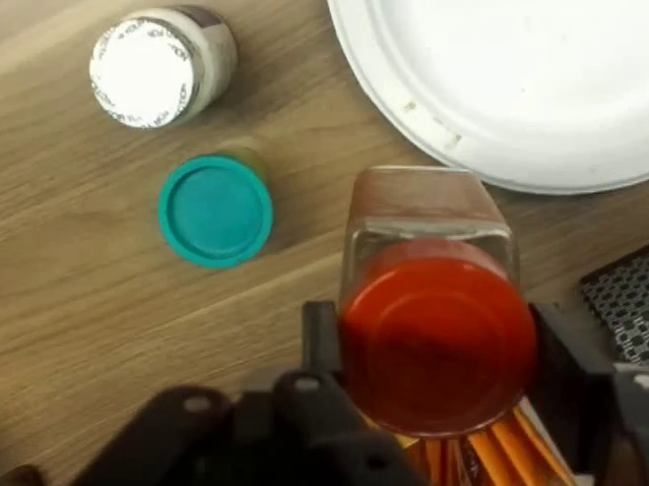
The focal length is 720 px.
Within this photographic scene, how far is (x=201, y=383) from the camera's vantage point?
1.331ft

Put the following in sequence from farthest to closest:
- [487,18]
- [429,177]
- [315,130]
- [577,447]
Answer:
[315,130] → [487,18] → [429,177] → [577,447]

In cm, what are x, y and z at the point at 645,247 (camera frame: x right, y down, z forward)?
(15.9, 0.2, 36.3)

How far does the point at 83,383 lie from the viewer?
410 mm

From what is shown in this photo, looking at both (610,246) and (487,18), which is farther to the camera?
(610,246)

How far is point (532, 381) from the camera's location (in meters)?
0.161

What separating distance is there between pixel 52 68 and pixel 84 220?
7.8 centimetres

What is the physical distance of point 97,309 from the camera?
0.393m

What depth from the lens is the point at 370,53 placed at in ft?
1.054

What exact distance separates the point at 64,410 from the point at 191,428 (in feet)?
1.120

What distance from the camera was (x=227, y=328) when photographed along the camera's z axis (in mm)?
393

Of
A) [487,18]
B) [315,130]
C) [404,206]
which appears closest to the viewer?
[404,206]

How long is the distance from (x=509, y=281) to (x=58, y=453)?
0.352 meters

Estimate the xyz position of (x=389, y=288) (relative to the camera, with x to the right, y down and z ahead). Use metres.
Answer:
(0.014, 0.010, 0.158)

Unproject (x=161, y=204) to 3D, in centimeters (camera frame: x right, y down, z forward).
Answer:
(-7.1, -1.7, 31.3)

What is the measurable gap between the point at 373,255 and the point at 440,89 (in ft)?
0.605

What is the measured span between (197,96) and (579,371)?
190 mm

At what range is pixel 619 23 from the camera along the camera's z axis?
1.078 feet

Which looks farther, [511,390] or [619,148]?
[619,148]

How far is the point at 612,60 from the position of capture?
0.334 meters

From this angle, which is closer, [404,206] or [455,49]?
[404,206]

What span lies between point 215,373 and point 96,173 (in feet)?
0.419

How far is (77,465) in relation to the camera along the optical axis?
43.0 centimetres
